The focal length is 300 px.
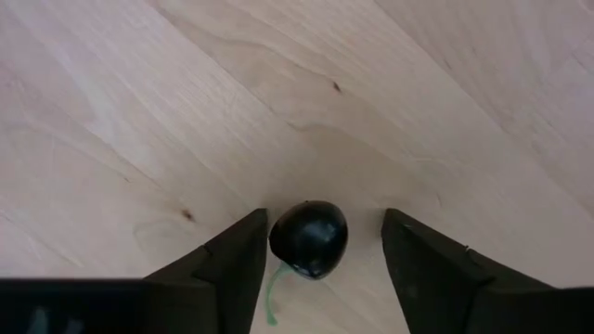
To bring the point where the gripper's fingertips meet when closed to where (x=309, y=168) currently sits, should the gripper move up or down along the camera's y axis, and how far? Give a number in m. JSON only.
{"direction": "up", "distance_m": 0.020}

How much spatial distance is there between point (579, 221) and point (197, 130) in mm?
135

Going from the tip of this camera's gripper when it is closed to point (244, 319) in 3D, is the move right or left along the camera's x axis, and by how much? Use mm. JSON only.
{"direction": "left", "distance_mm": 24}

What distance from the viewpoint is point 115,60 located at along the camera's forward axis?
0.312ft

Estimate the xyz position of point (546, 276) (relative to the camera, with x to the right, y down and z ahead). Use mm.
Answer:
(89, 38, 108)

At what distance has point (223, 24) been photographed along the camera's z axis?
9.2 centimetres

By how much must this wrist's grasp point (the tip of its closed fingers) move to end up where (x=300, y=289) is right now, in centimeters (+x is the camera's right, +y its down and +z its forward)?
(-1.0, 2.5, 0.1)

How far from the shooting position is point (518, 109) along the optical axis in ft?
0.315

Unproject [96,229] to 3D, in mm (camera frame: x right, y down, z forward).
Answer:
(-73, 21, 107)

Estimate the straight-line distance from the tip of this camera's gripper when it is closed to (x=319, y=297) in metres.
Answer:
0.028

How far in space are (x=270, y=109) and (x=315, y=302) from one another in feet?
0.237

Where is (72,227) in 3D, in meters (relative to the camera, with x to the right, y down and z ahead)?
(-0.082, 0.021, 0.107)

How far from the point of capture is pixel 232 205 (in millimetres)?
104

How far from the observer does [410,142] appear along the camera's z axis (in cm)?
9.9

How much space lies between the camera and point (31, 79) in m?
0.097

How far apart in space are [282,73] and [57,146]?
0.081 m

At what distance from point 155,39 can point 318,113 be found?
5.6 cm

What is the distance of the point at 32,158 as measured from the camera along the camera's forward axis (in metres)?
0.102

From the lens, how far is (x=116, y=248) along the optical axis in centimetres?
10.9

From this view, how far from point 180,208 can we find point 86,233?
0.037 m

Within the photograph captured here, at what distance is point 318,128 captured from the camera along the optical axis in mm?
98

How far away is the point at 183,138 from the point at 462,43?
0.094 m
